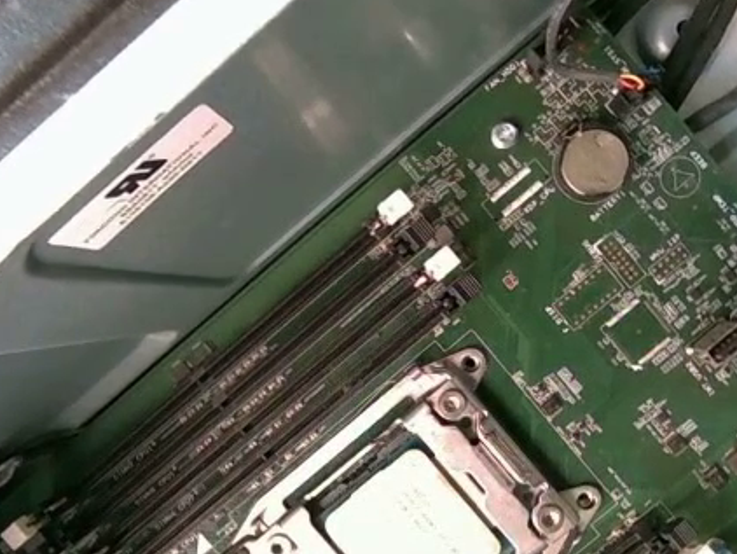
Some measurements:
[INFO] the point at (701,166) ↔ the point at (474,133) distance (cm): 7.0
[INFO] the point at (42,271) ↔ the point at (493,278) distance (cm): 13.5
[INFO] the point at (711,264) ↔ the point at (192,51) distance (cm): 18.5
